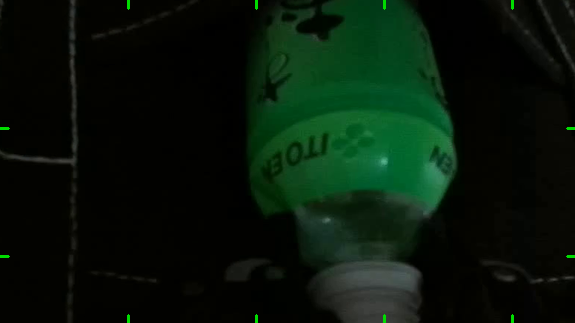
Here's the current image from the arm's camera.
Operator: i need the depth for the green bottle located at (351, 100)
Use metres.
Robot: 0.158 meters from the camera.
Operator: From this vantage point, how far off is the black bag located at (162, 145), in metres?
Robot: About 0.191 meters.
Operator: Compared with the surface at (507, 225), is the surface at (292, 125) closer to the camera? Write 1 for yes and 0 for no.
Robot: 1
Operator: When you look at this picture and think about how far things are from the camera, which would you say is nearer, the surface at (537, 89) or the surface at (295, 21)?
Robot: The surface at (295, 21) is closer to the camera.
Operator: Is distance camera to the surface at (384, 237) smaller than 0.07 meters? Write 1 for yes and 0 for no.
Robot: 0
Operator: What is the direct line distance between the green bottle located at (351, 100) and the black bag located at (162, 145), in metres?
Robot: roughly 0.072 meters
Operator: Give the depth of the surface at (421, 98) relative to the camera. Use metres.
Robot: Estimated at 0.160 meters.
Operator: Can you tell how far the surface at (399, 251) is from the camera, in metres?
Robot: Close to 0.145 meters.
